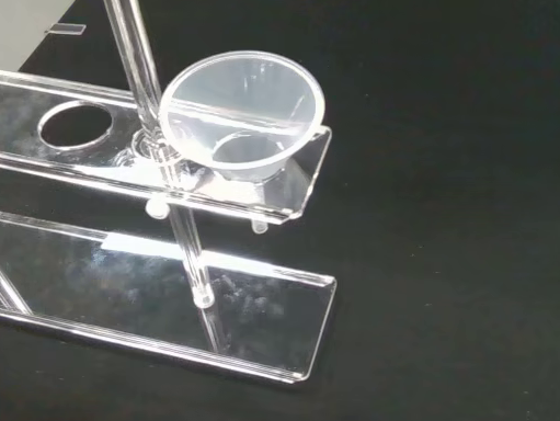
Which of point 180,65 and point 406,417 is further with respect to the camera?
point 180,65

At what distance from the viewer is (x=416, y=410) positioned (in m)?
0.473

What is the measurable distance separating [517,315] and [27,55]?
24.69 inches

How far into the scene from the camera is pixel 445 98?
70.4cm

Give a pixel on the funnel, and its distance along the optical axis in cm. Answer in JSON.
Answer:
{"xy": [243, 113], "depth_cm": 40.8}

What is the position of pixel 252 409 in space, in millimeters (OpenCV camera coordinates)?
(-20, 144, 483)

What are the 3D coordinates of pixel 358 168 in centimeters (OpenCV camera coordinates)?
(7.6, -4.1, 64.2)

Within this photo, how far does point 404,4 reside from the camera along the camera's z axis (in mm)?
826

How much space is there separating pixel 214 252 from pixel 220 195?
203mm

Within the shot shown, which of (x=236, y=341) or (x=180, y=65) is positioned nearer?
(x=236, y=341)

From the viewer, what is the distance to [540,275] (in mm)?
544

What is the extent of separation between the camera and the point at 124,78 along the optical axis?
762mm

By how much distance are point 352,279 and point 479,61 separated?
0.330 m

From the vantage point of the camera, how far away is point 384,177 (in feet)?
2.074

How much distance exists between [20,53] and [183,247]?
46.4 cm

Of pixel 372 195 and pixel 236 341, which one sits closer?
pixel 236 341

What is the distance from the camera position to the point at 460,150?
25.55 inches

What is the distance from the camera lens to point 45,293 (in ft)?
1.853
